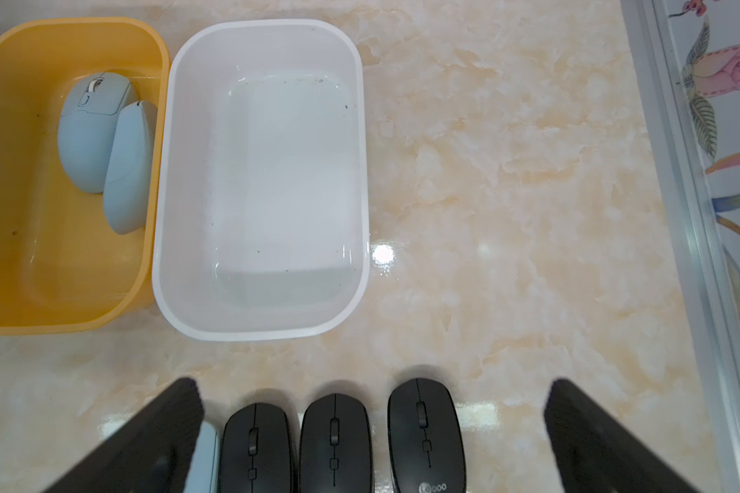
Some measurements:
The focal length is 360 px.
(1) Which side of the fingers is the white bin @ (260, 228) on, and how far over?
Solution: Left 108mm
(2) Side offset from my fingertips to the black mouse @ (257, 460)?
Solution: Left 91mm
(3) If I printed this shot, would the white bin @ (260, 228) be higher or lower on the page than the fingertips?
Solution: Higher
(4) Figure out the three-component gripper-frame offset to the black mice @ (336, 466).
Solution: Left 29mm, down 204mm, forward 98mm
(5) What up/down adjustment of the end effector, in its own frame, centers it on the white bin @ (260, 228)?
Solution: Down 87mm
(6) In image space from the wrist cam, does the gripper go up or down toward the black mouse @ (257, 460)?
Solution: Down
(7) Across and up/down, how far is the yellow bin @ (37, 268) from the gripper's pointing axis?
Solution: Left 310mm, down 114mm
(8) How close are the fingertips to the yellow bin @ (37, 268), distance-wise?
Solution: Approximately 388mm
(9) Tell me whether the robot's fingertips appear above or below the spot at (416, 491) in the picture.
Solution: Above
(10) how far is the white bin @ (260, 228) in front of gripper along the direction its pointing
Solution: Approximately 230mm
